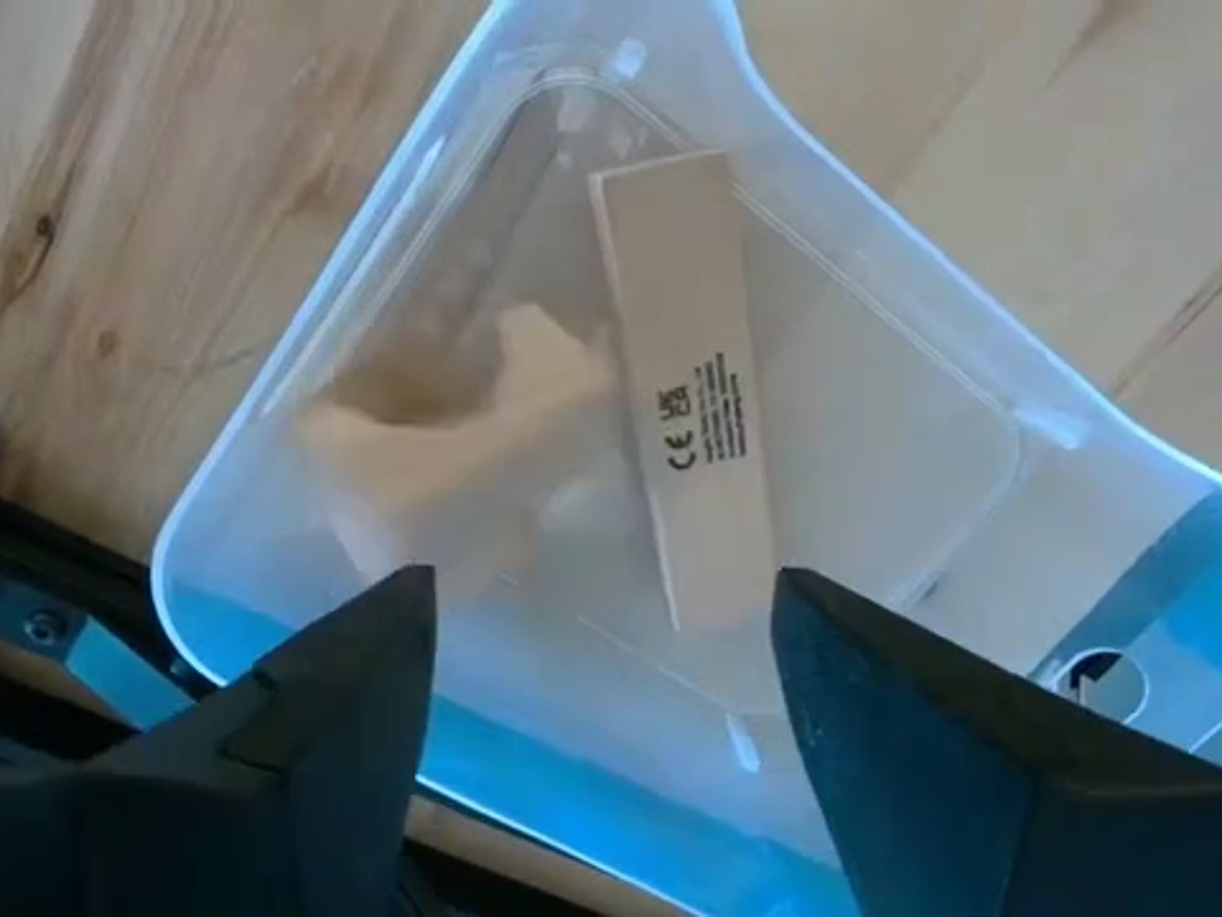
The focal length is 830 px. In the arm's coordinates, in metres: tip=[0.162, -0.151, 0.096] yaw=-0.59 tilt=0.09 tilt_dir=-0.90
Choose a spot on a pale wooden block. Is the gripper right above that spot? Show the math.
Pale wooden block: pixel (665, 202)
Where the gripper would land: (552, 396)
Error right in the image: about 0.025 m
Error up in the image: about 0.045 m
Image right, in the arm's axes = (cos(yaw), sin(yaw)) = (cos(-0.59), sin(-0.59)) = (0.831, -0.556)
Image up, in the arm's axes = (-sin(yaw), cos(yaw)) = (0.556, 0.831)
Move = error right * image right + error up * image up = 0.025 * (0.831, -0.556) + 0.045 * (0.556, 0.831) = (0.046, 0.023) m
New position = tip + move = (0.162, -0.151) + (0.046, 0.023) = (0.208, -0.128) m
Length of the move = sqrt(0.046^2 + 0.023^2) = 0.051 m
Lined up (within 0.02 m)? 0.051 >= 0.02, so no
